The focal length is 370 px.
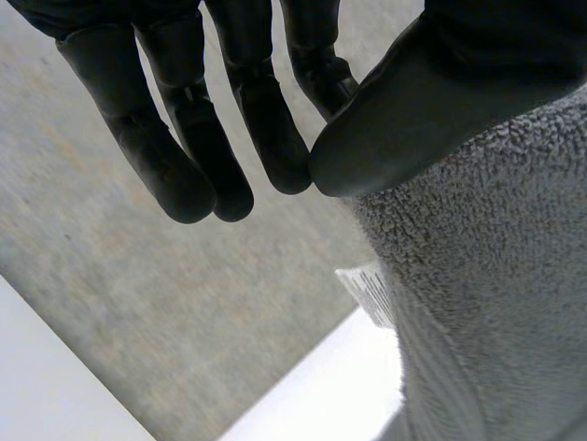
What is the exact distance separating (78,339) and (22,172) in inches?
12.36

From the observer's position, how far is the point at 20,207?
2.100ft

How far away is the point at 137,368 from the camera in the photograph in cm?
67.3

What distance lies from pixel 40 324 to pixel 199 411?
323mm

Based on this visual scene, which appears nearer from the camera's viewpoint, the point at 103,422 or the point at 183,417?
the point at 103,422

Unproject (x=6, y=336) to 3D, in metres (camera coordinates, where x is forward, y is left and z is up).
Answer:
(0.545, 0.431, -0.175)

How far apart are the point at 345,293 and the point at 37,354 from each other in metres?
0.543

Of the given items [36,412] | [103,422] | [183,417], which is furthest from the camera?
[183,417]

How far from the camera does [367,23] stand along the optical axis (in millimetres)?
780

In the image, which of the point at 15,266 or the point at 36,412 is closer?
the point at 36,412

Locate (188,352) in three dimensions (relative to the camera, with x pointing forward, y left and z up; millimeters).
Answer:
(690, 200, -250)

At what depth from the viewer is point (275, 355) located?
71.7 centimetres

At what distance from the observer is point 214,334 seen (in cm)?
69.9

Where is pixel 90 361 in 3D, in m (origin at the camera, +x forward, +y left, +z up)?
(0.658, 0.368, -0.255)

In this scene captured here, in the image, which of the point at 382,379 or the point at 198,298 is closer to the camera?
the point at 382,379

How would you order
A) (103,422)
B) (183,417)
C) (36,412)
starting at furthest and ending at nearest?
(183,417)
(103,422)
(36,412)

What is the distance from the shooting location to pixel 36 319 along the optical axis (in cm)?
63.1

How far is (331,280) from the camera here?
745 millimetres

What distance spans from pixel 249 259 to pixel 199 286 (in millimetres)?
108

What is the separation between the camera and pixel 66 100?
65.5cm

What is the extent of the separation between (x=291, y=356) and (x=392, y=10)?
2.489 feet

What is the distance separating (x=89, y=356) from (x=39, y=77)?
1.667 feet

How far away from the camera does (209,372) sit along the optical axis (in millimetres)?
695
